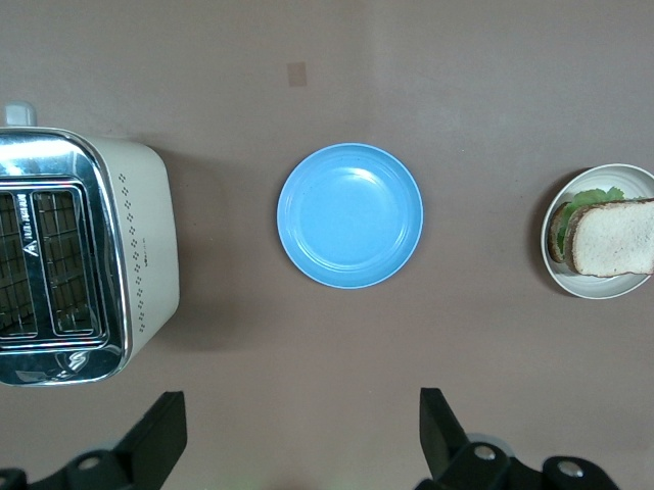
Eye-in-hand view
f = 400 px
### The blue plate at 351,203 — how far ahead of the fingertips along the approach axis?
Around 39.3 centimetres.

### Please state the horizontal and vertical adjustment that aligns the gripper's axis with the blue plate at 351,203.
3.8 centimetres right, 9.2 centimetres up.

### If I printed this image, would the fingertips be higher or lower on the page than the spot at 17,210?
Lower.

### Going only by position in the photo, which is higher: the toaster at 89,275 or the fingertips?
The toaster at 89,275.

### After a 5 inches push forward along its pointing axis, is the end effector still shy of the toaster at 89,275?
Yep.

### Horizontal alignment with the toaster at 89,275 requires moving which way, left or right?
Left.

